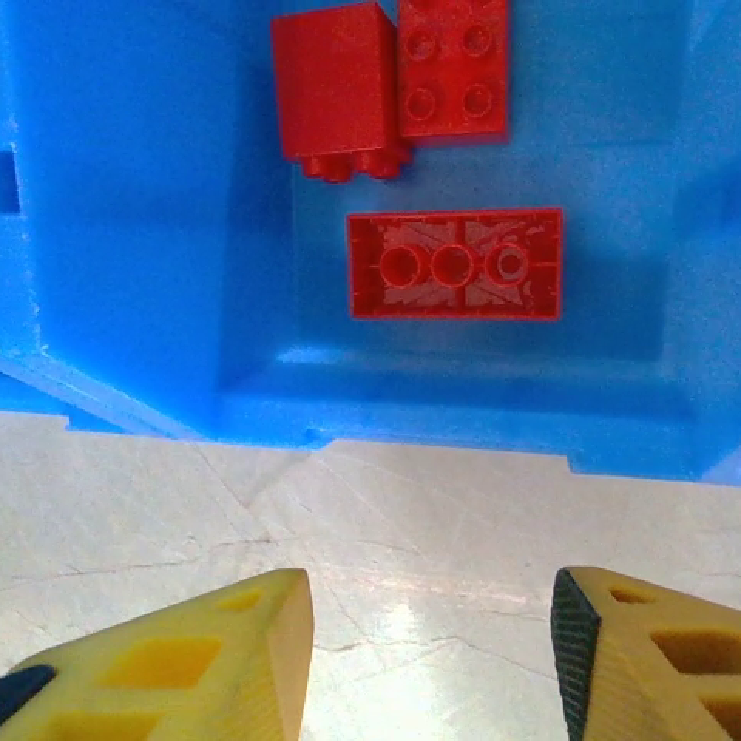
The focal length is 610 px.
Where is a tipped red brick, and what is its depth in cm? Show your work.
Location: (335, 85)
Opposite edges: (277, 103), (394, 88)
Span in the image = √((394 − 277)² + (103 − 88)²) = 118 px
Actual span ≈ 3.4 cm
Distance from the camera = focal length × actual span ÷ span in the image = 610 × 3.4 ÷ 118 = 17.6 cm
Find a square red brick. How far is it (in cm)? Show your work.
Location: (453, 70)
Opposite edges: (397, 73), (508, 73)
Span in the image = 508 − 397 = 111 px
Actual span ≈ 3.2 cm
Distance from the camera = focal length × actual span ÷ span in the image = 610 × 3.2 ÷ 111 = 17.6 cm
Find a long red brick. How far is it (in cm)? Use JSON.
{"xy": [454, 266], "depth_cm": 18.2}
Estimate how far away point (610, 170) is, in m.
0.187
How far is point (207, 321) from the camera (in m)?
0.166
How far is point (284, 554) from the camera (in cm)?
24.2
